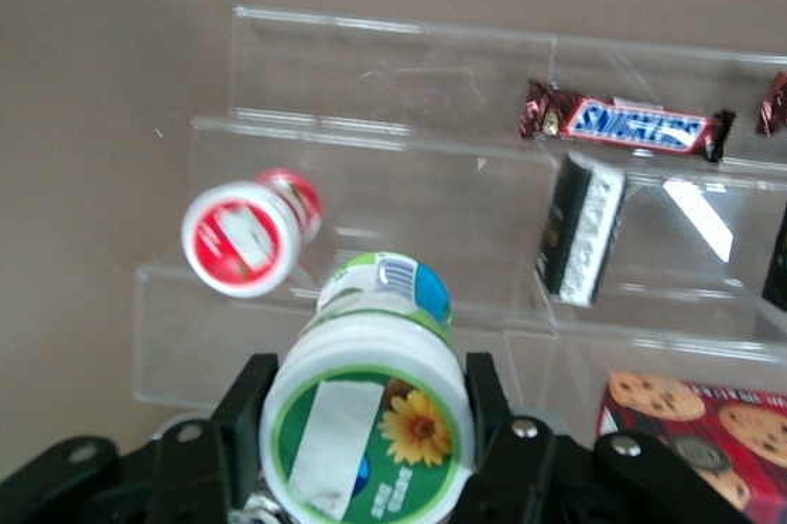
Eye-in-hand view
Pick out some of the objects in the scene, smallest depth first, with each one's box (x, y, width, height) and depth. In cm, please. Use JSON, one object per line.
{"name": "black small box", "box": [537, 153, 89, 153], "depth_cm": 28.8}
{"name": "brown chocolate bar", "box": [521, 81, 214, 81], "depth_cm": 37.8}

